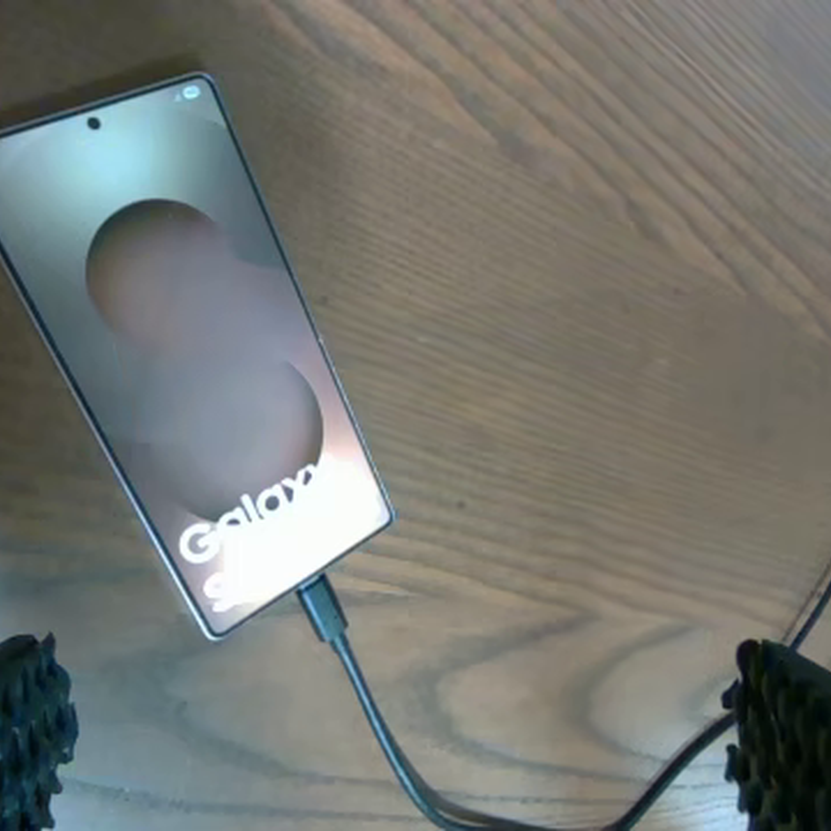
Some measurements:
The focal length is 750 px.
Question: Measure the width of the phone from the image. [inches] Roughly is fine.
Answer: 3 inches.

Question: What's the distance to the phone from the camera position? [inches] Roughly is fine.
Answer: 8 inches.

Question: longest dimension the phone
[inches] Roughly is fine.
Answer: 6 inches.

